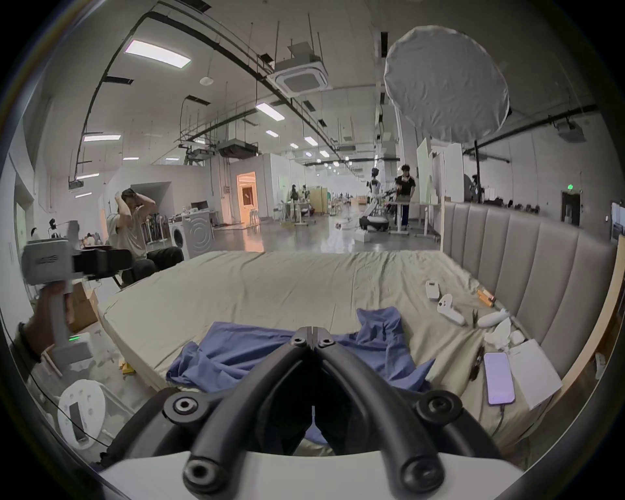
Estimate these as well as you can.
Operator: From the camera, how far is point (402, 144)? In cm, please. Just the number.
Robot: 466.7
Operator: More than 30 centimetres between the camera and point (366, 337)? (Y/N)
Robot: Y
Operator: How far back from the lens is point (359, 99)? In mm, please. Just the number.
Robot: 4898
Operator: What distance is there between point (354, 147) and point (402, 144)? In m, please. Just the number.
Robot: 2.307
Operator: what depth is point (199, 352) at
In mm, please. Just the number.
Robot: 404
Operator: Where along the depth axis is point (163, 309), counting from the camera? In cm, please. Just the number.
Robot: 60.6
